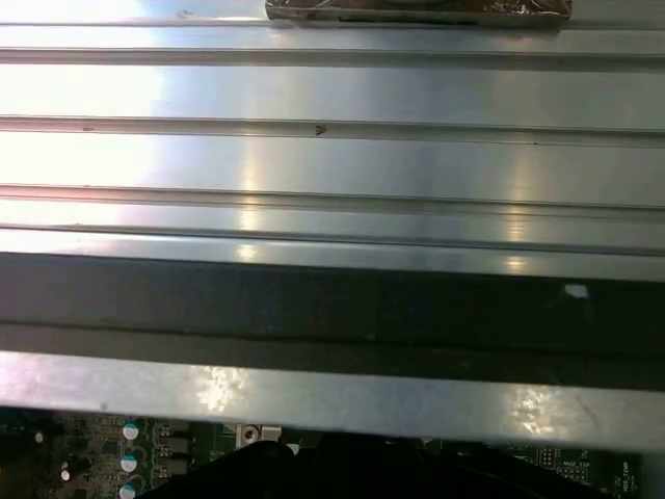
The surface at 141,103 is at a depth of 23.2 centimetres.
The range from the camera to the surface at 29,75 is 23.6 centimetres.
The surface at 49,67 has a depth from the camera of 23.5 centimetres.
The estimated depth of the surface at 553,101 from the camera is 21.9 centimetres.
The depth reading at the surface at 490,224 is 22.2 centimetres.
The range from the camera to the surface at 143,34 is 23.2 centimetres.
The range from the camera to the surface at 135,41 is 23.2 centimetres.
